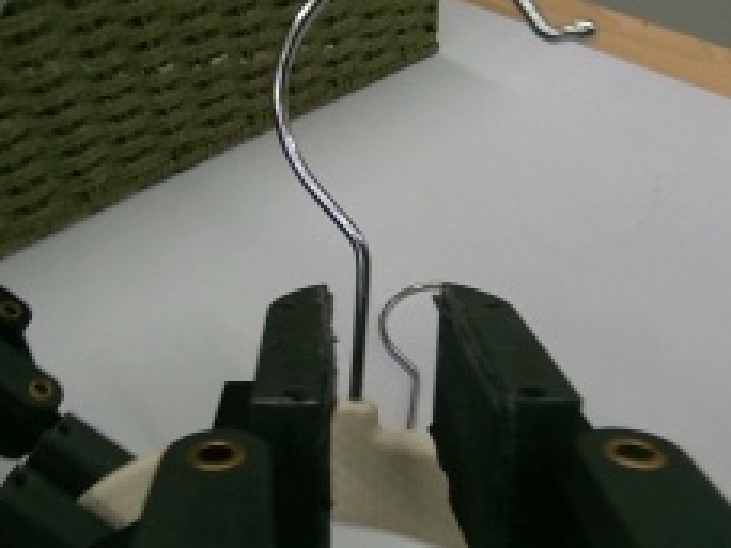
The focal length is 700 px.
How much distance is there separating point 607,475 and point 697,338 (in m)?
0.226

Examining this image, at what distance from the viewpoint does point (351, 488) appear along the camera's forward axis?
0.114 meters

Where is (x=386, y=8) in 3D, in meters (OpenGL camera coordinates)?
(0.011, 0.148, -0.394)

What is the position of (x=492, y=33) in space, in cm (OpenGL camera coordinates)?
(8.0, 15.4, -45.9)

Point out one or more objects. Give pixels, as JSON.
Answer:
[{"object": "chrome hook", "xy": [283, 104]}]

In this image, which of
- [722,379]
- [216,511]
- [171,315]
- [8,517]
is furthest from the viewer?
[171,315]

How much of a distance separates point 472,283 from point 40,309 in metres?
0.184

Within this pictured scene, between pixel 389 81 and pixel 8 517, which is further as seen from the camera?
pixel 389 81

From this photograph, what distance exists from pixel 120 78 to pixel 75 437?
8.55 inches

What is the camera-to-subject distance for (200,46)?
329 mm

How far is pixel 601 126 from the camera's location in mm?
376

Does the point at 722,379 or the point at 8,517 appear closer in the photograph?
the point at 8,517

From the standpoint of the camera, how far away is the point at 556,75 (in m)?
0.417

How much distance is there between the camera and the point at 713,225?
31.4cm

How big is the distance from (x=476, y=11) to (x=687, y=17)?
1109mm

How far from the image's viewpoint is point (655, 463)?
6.9 centimetres

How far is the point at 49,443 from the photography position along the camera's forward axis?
13.3 cm

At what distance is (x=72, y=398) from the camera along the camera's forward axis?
10.01 inches
